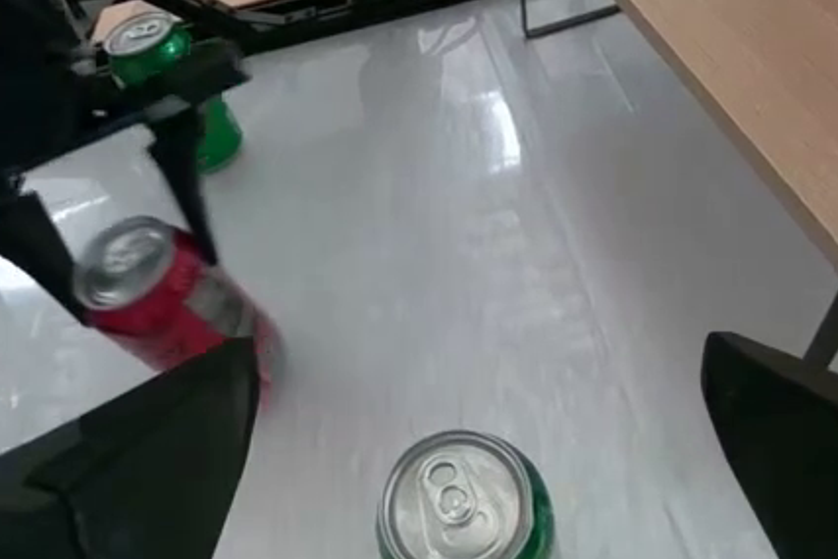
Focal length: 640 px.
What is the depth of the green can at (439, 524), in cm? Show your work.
Physical span ≈ 6.2 cm
Edges: (377, 524), (552, 524)
Span in the image = 552 − 377 = 175 px
Distance from the camera = focal length × physical span ÷ span in the image = 640 × 6.2 ÷ 175 = 22.7 cm
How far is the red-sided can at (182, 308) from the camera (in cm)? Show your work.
Physical span ≈ 5.9 cm
Edges: (145, 362), (211, 267)
Span in the image = √((211 − 145)² + (362 − 267)²) = 116 px
Distance from the camera = focal length × physical span ÷ span in the image = 640 × 5.9 ÷ 116 = 32.6 cm
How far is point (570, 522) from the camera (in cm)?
32.8
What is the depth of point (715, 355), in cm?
10.4
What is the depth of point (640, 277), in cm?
41.0
